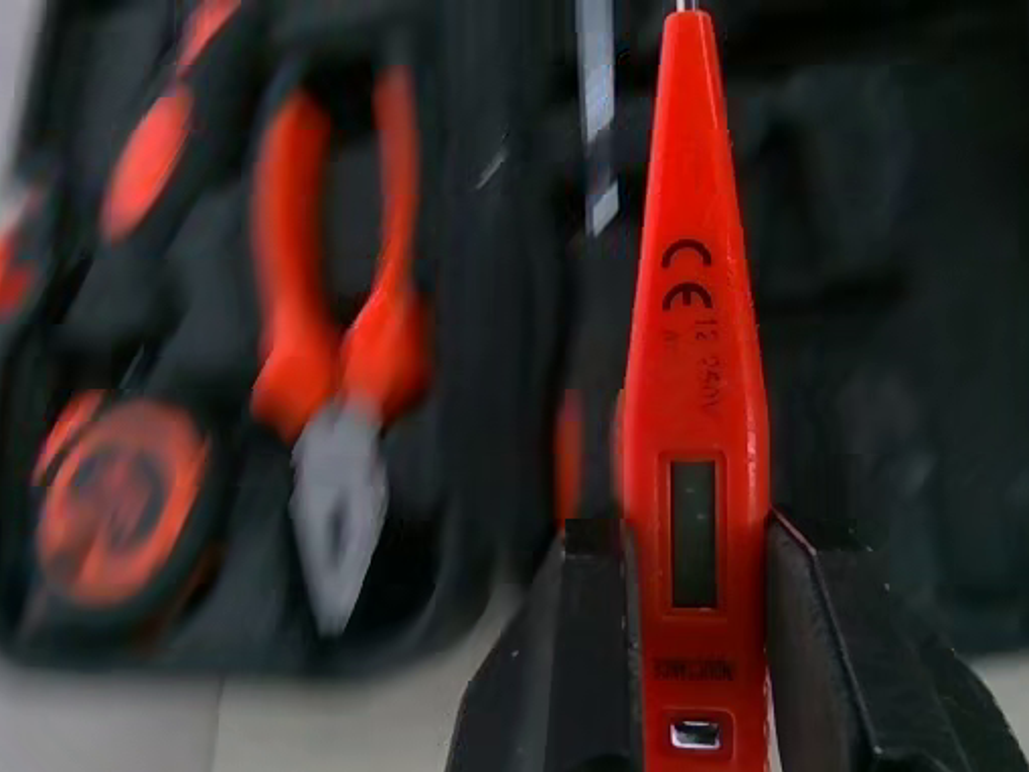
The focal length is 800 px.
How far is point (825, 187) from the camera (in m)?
0.173
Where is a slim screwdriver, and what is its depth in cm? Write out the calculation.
Location: (689, 467)
Edges: (620, 453), (766, 452)
Apparent size = sqrt((766 - 620)**2 + (453 - 452)**2) = 146 px
Physical size ~ 1.7 cm
Depth = focal length * physical size / apparent size = 800 * 1.7 / 146 = 9.3 cm
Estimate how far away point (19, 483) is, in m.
0.201
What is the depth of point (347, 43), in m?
0.208
